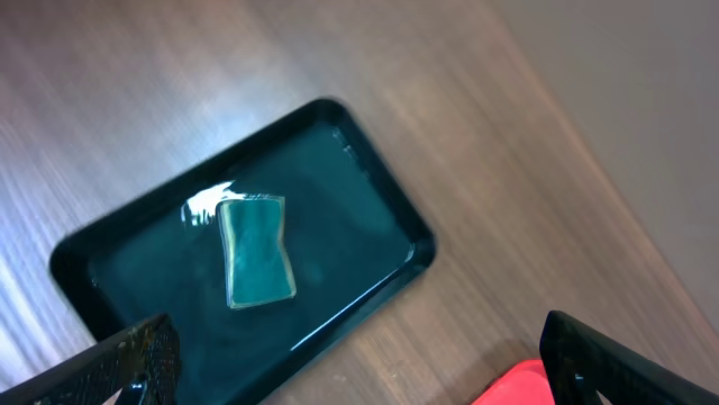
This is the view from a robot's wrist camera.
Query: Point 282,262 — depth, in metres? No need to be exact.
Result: 0.32m.
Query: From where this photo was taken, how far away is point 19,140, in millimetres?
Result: 303mm.
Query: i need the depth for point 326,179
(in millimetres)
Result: 363mm.
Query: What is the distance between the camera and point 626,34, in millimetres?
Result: 358mm.
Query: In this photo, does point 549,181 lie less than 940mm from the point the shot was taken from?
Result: Yes.
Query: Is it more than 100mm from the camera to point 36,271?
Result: Yes.
